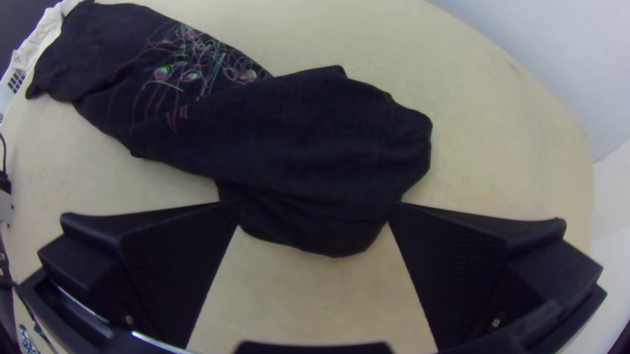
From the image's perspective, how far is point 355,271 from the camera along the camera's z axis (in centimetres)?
17.2

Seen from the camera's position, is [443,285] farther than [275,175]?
No

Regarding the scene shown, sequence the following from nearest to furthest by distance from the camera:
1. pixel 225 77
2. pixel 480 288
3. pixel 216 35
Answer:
pixel 480 288, pixel 225 77, pixel 216 35

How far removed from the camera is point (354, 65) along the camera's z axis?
23.1 centimetres

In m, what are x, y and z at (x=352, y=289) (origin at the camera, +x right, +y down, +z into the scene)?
(0.028, 0.086, 0.167)

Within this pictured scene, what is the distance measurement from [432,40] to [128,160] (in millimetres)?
392

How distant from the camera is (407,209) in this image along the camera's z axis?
0.09 m

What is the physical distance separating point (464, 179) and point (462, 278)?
0.597 ft

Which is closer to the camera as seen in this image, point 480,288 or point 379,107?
point 480,288

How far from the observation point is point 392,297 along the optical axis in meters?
0.17

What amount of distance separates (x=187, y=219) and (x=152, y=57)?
20.6 centimetres

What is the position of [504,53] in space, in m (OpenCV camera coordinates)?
(0.349, -0.210, 0.289)

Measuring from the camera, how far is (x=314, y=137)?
0.526ft

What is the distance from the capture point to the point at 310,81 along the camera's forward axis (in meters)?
0.16

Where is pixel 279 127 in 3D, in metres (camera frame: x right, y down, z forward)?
(-0.024, -0.033, 0.159)

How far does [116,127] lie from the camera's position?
0.16 meters

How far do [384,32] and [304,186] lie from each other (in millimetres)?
232

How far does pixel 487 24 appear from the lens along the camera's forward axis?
1.016ft

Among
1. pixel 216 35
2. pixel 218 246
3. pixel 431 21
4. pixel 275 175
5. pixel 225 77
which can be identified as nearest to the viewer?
pixel 218 246

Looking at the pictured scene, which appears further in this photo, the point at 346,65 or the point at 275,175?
the point at 346,65

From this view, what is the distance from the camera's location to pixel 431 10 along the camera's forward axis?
292mm

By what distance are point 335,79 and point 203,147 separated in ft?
0.35

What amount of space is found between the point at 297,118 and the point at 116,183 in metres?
0.18
